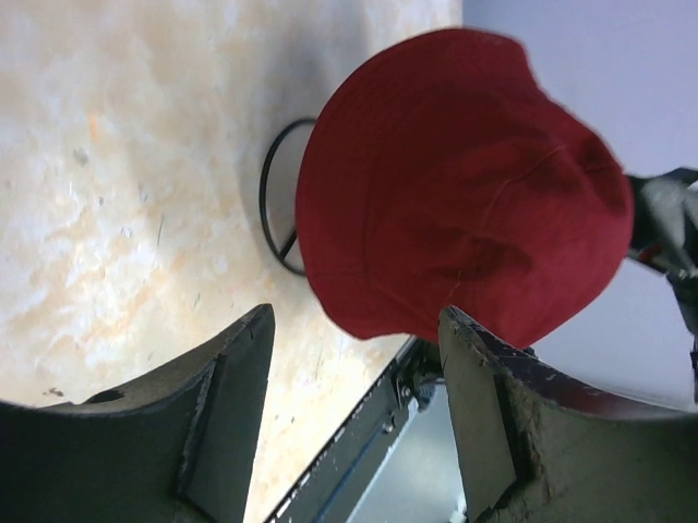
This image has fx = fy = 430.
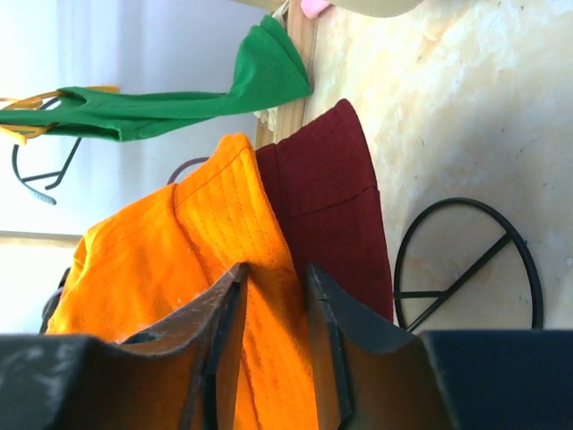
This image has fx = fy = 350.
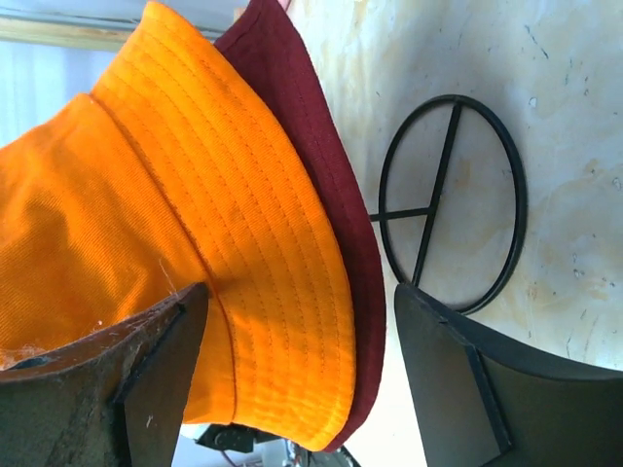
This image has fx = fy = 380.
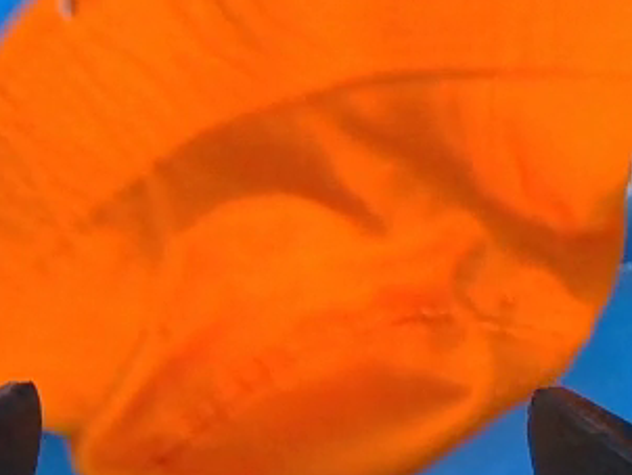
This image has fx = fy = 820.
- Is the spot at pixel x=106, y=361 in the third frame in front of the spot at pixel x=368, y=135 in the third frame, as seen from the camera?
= yep
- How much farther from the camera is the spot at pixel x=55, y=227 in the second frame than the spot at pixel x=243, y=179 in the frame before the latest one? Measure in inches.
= 26.8
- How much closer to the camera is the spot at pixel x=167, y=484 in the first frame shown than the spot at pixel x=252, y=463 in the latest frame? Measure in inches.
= 6.4
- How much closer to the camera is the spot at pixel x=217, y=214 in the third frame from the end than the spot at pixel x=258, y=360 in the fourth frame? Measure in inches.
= 3.4
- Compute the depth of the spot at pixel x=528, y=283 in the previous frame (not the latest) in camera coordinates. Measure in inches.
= 7.5
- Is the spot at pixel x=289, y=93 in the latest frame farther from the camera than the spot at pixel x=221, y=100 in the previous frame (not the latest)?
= yep
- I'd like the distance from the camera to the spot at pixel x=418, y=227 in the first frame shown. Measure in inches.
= 9.8
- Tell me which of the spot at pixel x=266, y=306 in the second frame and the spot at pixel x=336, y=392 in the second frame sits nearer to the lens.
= spot at pixel x=336, y=392 in the second frame
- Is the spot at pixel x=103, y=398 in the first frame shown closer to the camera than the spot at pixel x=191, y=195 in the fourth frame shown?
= yep
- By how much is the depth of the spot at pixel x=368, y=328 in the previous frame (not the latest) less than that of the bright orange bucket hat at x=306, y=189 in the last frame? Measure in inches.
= 3.7
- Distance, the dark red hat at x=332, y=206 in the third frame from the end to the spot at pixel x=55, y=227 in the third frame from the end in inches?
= 34.0
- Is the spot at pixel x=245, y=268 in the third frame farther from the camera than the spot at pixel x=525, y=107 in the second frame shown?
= nope
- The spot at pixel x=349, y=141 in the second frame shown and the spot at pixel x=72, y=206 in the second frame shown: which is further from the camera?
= spot at pixel x=72, y=206 in the second frame shown
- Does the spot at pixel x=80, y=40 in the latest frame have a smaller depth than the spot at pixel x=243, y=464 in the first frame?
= nope
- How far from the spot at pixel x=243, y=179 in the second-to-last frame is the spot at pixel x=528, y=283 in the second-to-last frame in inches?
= 6.0
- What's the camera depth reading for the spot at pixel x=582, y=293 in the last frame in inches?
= 9.5
